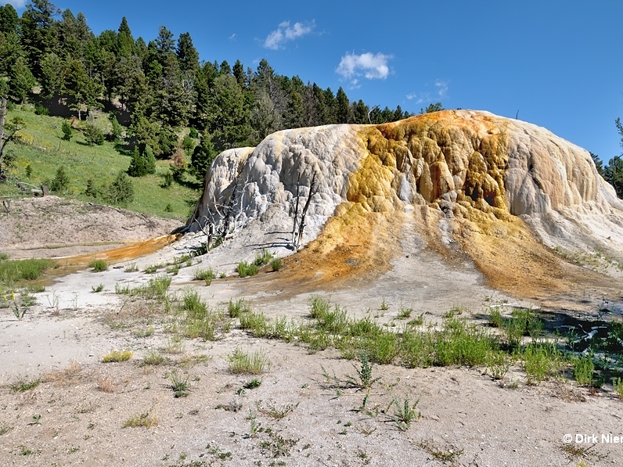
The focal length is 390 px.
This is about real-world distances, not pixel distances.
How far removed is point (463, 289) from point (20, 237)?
2607 centimetres

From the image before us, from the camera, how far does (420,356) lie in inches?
245

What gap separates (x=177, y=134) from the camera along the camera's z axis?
55.8m

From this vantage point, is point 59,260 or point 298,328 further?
point 59,260

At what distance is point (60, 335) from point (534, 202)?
1711cm

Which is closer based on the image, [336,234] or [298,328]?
[298,328]

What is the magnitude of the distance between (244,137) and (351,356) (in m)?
46.1

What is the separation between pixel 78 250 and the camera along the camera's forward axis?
925 inches

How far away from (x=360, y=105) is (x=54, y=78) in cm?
4430

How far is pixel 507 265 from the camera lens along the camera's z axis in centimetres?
1420

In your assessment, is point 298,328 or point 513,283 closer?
point 298,328

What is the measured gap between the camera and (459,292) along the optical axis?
1147 cm

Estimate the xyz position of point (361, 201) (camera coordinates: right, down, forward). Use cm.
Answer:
(236, -152, 1860)

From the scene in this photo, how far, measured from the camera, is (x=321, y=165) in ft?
63.6

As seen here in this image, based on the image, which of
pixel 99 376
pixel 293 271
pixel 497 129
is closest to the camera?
pixel 99 376

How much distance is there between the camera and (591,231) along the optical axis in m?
15.4

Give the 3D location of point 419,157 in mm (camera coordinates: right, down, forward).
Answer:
(5165, -3609, 18626)

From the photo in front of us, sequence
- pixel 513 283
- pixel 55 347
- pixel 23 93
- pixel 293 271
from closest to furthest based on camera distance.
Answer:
1. pixel 55 347
2. pixel 513 283
3. pixel 293 271
4. pixel 23 93

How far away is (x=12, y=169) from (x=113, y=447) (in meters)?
37.9

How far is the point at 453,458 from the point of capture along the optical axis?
363 cm

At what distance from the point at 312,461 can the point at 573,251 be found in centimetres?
1493

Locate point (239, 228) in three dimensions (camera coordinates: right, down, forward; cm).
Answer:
(-345, -22, 1901)

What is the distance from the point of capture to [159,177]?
43.6 metres
